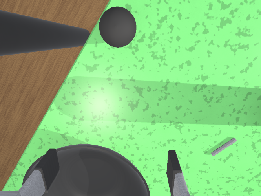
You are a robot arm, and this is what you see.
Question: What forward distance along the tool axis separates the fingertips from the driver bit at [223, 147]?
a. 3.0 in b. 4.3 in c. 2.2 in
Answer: b

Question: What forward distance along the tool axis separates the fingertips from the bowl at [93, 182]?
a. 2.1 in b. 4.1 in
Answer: b

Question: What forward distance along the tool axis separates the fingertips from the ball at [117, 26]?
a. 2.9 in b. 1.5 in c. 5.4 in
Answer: a

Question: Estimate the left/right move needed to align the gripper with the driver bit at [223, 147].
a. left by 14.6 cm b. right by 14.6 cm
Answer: b

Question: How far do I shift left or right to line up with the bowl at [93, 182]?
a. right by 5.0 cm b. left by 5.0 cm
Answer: b

